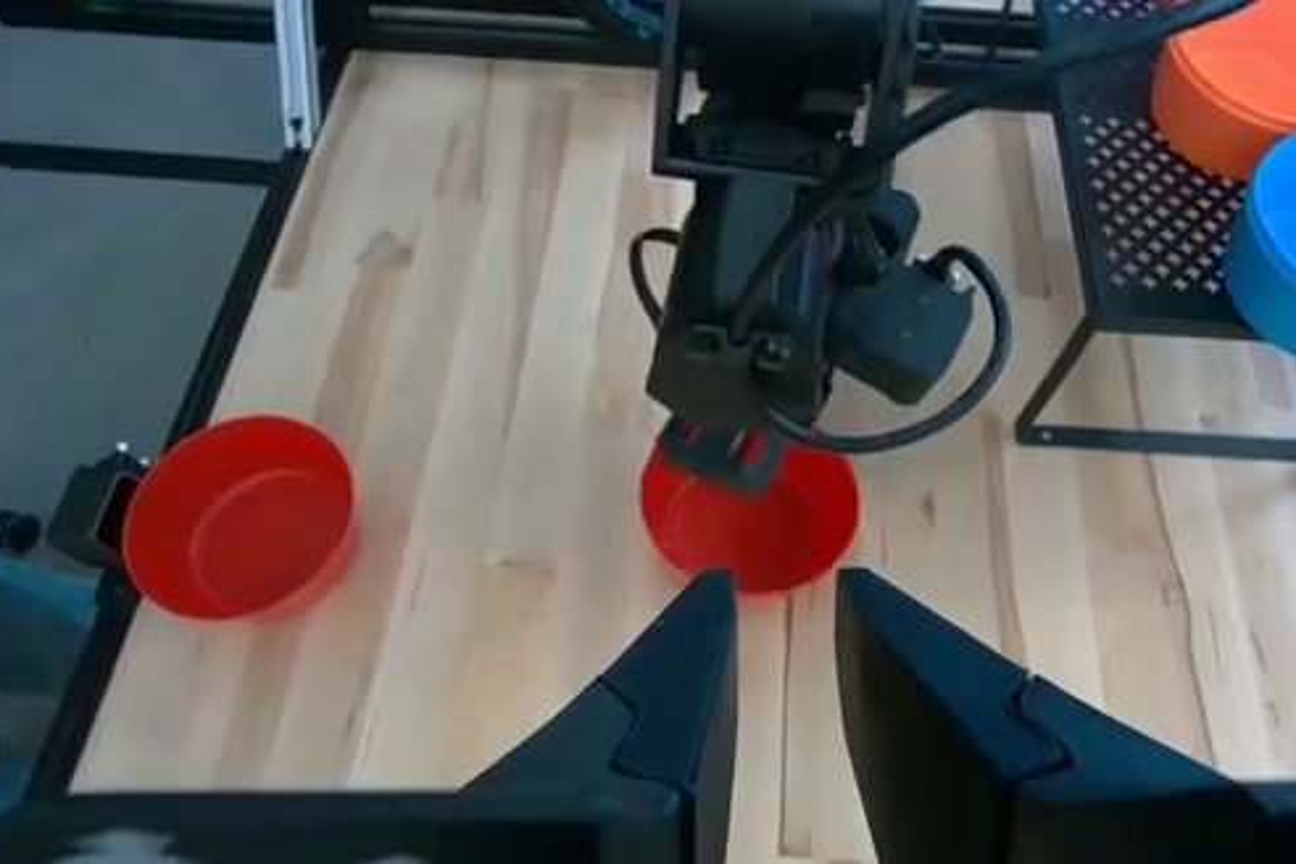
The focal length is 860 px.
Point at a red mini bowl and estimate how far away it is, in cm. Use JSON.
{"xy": [238, 522], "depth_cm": 49.3}
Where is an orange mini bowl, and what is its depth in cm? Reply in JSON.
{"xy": [1292, 67], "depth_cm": 43.0}
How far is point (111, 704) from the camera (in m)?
0.45
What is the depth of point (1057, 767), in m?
0.06
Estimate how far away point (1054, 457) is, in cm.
53.5
